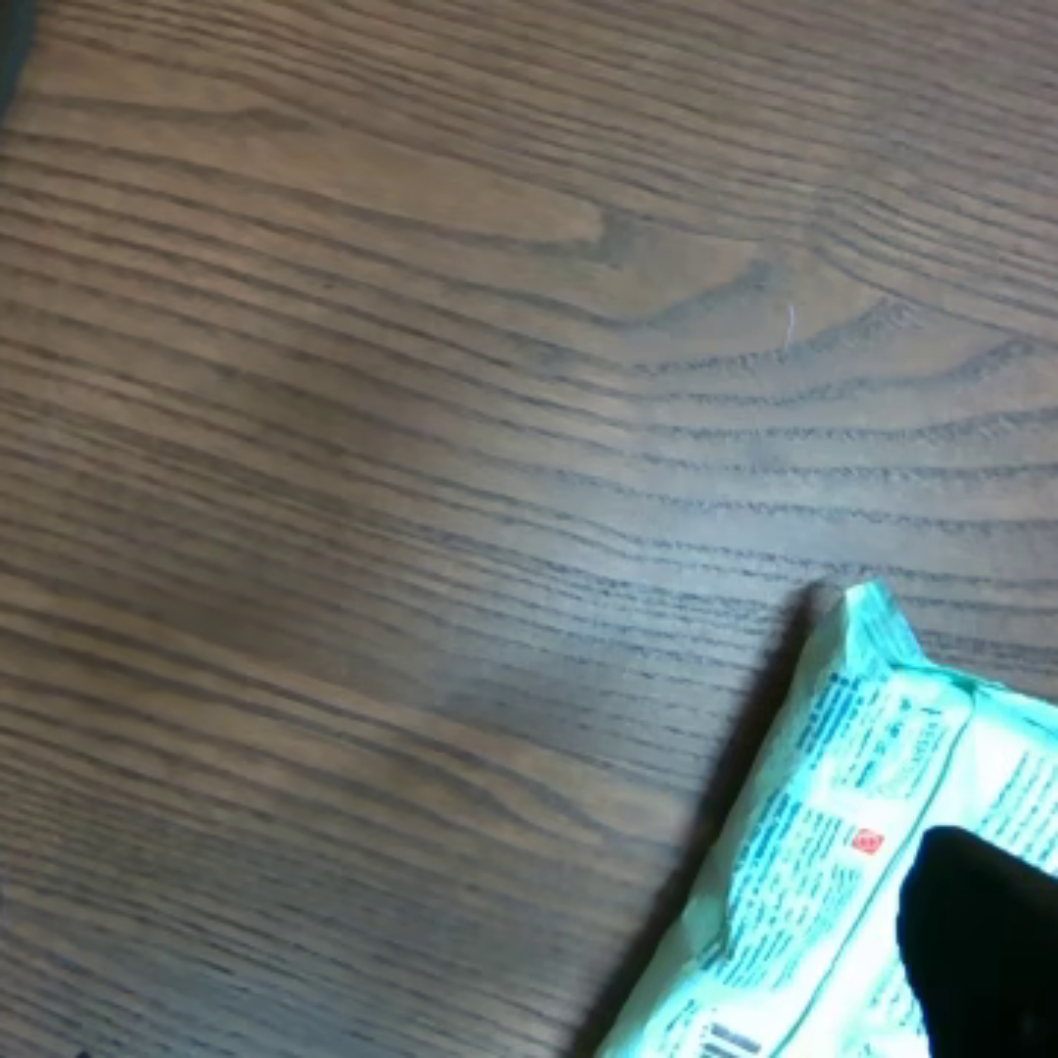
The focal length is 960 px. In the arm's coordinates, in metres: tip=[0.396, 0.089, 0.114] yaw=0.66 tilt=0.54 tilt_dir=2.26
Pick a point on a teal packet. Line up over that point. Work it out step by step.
Teal packet: pixel (909, 747)
Where the gripper would land: (440, 727)
Error right in the picture ≈ 0.090 m
Error up in the picture ≈ 0.001 m
Picture right, in the arm's axes = (cos(yaw), sin(yaw)) = (cos(0.66), sin(0.66)) = (0.790, 0.613)
Picture up, in the arm's axes = (-sin(yaw), cos(yaw)) = (-0.613, 0.790)
Move = error right × picture right + error up × picture up = 0.090 × (0.790, 0.613) + 0.001 × (-0.613, 0.790) = (0.070, 0.056) m
Goal = tip + move = (0.396, 0.089) + (0.070, 0.056) = (0.466, 0.145) m
Distance to move = √(0.070² + 0.056²) = 0.090 m
Lined up before the move (within 0.02 m)? 0.090 ≥ 0.02, so no
